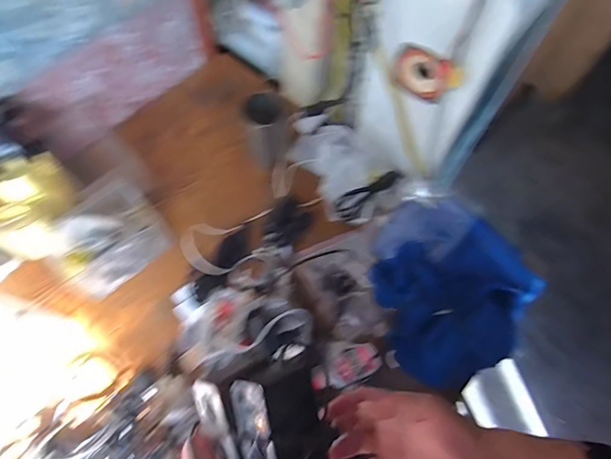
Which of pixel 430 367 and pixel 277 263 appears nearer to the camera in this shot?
pixel 430 367

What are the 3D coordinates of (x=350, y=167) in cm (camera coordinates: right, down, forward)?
(7.1, -9.8, 64.1)

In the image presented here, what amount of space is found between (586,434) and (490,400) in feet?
0.895

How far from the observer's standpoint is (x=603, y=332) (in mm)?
1267

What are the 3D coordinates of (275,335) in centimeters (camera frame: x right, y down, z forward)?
(-4.0, 14.1, 54.6)

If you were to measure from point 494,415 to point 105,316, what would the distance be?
1111mm

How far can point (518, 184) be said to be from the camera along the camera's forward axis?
1.495 meters

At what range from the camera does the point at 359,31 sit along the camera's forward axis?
0.556 m

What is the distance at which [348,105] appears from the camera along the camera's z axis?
2.242ft

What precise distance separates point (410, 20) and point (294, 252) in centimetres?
34.9

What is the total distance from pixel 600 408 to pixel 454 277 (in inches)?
40.50

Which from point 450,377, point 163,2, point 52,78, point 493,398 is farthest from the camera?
point 493,398

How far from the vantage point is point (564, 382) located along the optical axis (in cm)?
122.5

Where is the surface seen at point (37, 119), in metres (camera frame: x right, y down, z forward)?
(-0.396, -0.163, 0.601)

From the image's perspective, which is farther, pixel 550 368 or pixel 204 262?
pixel 550 368

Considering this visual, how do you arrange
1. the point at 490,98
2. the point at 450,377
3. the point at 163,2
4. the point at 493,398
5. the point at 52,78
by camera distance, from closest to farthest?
the point at 450,377
the point at 52,78
the point at 163,2
the point at 490,98
the point at 493,398

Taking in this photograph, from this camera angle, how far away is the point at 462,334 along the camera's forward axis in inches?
19.96

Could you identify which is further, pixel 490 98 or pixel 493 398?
pixel 493 398

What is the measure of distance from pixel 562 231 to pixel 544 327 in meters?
0.378

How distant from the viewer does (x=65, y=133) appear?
64.8cm

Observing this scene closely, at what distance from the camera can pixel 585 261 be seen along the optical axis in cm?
139.1

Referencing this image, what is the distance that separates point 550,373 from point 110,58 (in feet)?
4.574

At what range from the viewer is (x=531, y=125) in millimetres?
1556
